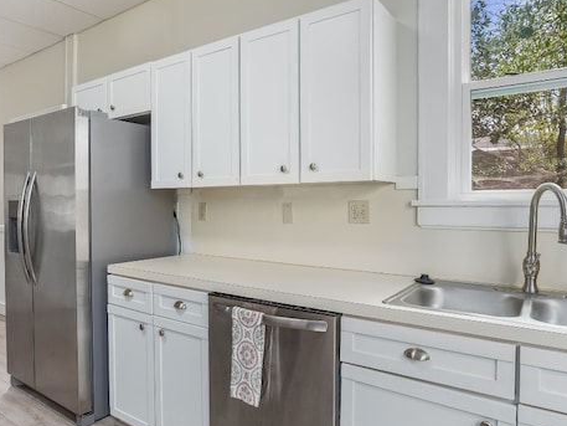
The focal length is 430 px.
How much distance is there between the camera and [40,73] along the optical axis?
160 inches

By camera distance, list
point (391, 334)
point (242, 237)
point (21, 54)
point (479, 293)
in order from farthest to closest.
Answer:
point (21, 54)
point (242, 237)
point (479, 293)
point (391, 334)

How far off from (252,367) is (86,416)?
4.16ft

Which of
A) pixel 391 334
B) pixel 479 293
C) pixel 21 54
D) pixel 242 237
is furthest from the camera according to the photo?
pixel 21 54

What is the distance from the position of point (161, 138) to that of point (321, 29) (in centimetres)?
113

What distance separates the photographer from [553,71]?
1791mm

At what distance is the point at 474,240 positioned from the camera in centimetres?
188

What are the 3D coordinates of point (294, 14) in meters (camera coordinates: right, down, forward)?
(0.06, -1.10, 2.38)

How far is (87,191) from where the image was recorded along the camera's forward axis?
229 cm

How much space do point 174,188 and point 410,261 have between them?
4.69 ft

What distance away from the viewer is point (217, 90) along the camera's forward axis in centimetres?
222

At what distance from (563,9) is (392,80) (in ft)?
2.33

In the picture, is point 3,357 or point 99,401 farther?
point 3,357

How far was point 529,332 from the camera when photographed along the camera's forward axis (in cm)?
123

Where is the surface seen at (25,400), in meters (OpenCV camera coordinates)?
(-1.61, 1.17, 2.62)

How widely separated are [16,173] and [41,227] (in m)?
0.48

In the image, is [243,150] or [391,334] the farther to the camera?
[243,150]

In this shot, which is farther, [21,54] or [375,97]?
[21,54]

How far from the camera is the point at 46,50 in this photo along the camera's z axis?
157 inches

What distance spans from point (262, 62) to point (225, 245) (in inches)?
45.6

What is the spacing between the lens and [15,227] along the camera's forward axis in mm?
2689

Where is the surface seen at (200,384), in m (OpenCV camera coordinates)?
(-0.37, 0.76, 1.90)

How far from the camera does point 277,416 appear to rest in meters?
1.65
